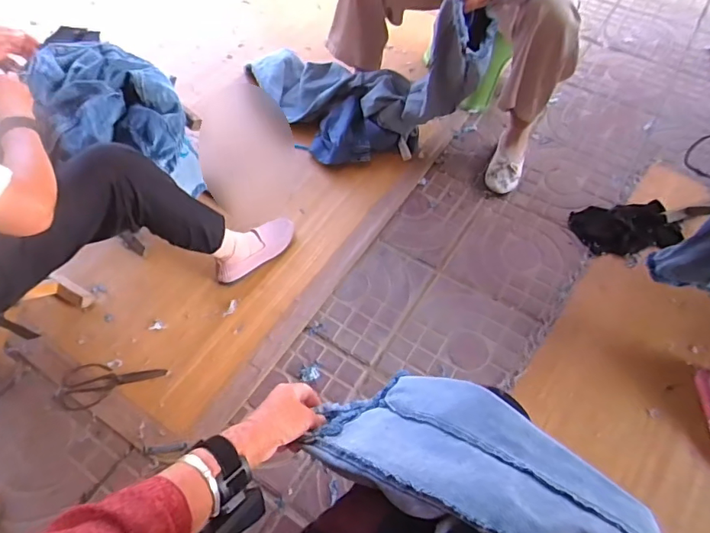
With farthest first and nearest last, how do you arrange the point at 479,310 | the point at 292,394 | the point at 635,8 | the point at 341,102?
the point at 635,8
the point at 341,102
the point at 479,310
the point at 292,394

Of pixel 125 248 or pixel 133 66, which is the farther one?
pixel 125 248

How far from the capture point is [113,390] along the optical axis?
3.303 ft

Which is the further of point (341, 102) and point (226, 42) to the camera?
point (226, 42)

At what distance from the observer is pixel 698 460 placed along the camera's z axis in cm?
91.0

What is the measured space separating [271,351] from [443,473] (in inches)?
24.62

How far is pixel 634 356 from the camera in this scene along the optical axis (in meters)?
1.011

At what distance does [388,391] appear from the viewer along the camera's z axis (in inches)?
24.26

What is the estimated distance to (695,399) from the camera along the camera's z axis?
0.944 meters

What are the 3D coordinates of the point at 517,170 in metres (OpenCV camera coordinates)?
(0.425, -0.250, 1.290)

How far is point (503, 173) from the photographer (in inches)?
50.29

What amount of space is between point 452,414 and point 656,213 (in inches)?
35.41

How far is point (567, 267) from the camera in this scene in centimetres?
115.6

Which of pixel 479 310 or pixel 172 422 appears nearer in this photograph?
pixel 172 422

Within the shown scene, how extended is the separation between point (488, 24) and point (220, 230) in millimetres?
680

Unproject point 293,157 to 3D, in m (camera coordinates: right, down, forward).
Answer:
(-0.173, -0.306, 1.393)

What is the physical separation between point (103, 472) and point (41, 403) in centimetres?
20.5

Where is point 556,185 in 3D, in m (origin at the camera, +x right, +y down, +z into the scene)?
(0.521, -0.209, 1.281)

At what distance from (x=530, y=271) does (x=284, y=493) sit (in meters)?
0.723

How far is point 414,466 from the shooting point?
0.489 meters

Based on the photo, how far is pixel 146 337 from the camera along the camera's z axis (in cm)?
108.4

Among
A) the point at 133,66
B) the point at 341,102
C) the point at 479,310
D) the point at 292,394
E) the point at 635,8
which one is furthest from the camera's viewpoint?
the point at 635,8

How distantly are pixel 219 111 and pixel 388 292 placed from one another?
813 millimetres
